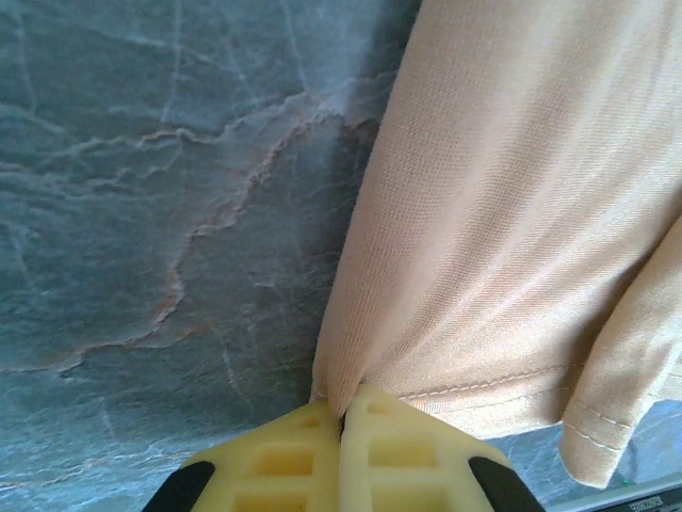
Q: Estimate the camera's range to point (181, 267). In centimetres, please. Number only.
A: 6.4
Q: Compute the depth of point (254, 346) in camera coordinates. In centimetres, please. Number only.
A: 7.9
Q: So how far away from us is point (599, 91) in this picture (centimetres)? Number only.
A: 6.8
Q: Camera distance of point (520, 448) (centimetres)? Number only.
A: 16.4
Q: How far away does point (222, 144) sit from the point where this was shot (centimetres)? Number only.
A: 5.5
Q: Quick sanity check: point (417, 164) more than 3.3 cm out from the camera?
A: Yes.
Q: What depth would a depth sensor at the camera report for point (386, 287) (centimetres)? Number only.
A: 7.2
